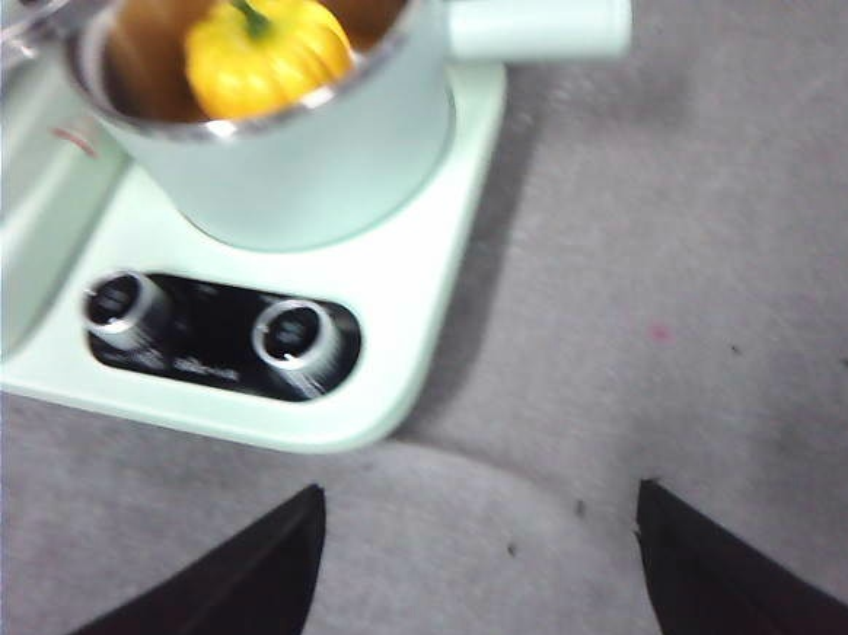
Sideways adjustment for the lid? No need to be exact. 205 millimetres left or so.
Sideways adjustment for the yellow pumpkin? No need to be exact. 102 millimetres left or so.
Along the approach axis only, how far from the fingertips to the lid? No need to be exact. 232 millimetres.
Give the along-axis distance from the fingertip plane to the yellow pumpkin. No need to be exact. Approx. 229 millimetres.
